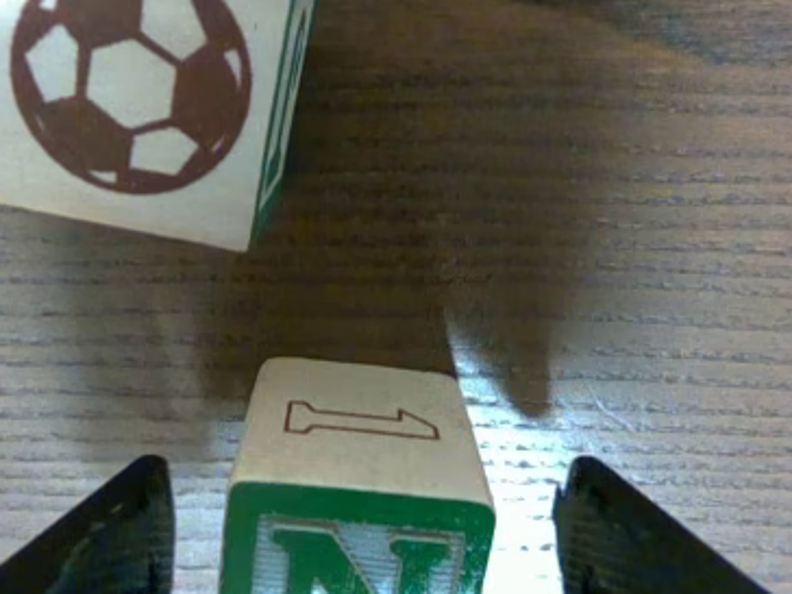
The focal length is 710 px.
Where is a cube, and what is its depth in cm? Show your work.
Pixel: (362, 510)
Edge pixels: (229, 496), (491, 517)
Apparent size = √((491 - 229)² + (517 - 496)²) = 263 px
Real size ≈ 2.8 cm
Depth = focal length × real size / apparent size = 710 × 2.8 / 263 = 7.6 cm
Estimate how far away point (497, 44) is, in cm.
9.2
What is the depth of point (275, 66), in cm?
6.3
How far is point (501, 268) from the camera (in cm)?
10.1
